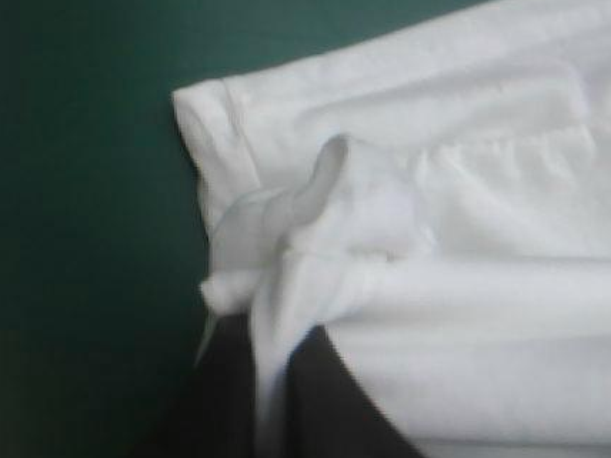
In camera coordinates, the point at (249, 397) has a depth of 91mm.
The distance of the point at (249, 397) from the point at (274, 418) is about 14mm.
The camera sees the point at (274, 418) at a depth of 103mm.
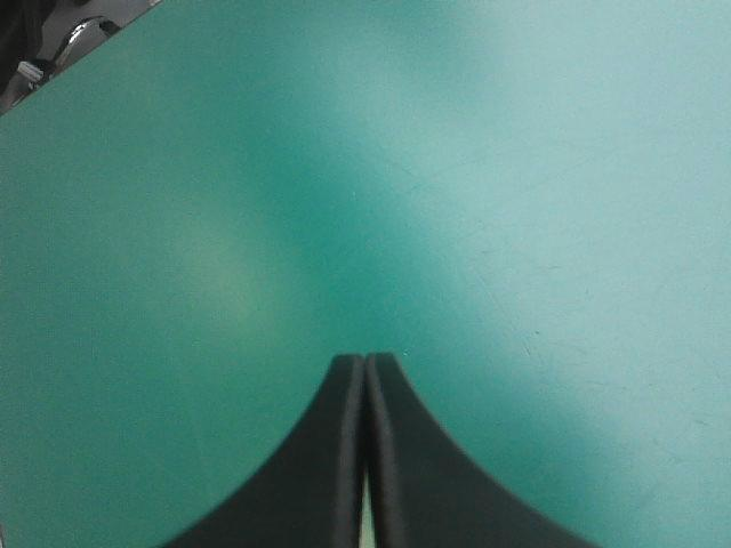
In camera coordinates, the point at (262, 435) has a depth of 413mm.
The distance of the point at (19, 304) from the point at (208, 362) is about 221mm.
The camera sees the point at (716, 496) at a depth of 311mm.
